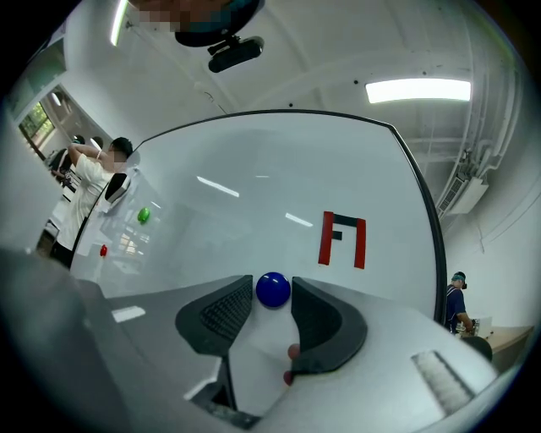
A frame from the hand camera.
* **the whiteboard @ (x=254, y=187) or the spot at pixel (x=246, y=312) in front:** the spot at pixel (x=246, y=312)
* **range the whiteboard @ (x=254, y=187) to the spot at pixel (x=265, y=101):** 2.564 meters
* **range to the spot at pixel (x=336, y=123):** 0.232 meters
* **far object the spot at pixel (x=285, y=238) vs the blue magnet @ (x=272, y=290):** the spot at pixel (x=285, y=238)
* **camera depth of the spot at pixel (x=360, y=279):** 0.099 meters
